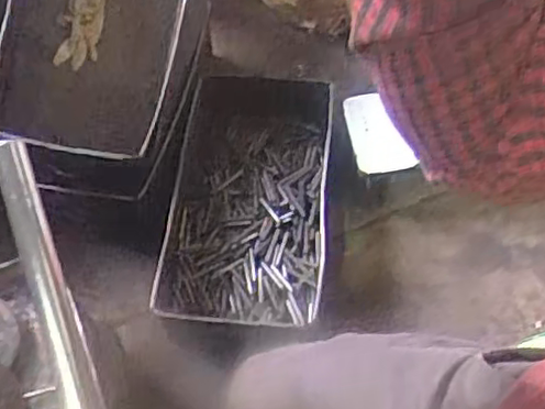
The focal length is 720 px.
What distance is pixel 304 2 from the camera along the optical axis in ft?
6.203

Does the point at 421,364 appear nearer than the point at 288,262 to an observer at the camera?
Yes

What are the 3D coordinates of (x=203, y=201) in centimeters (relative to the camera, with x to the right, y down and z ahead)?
(-15.6, -0.6, 162.9)

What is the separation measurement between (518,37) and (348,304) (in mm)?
1188

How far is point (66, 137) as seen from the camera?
1595 mm

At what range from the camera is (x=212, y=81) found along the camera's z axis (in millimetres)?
1627

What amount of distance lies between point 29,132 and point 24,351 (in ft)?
2.212

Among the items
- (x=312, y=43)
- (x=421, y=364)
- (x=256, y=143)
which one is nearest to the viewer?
(x=421, y=364)

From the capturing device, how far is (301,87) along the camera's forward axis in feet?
5.583

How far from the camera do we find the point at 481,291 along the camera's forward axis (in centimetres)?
155.9

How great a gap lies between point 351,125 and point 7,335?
859 mm

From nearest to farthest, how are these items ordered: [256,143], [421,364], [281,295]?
[421,364] → [281,295] → [256,143]

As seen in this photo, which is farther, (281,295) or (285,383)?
(281,295)

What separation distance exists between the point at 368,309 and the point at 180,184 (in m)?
0.496

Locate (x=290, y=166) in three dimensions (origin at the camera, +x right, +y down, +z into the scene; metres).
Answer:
(0.042, -0.088, 1.682)

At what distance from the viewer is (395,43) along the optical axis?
38.2 cm

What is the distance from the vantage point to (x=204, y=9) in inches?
69.66

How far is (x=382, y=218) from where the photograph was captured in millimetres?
1648

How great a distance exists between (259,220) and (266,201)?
0.047 meters

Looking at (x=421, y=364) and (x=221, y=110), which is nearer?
(x=421, y=364)

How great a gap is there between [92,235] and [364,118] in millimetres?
644

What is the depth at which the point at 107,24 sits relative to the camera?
1.567 metres

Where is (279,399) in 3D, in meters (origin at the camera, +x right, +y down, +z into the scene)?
(0.007, 0.206, 0.763)
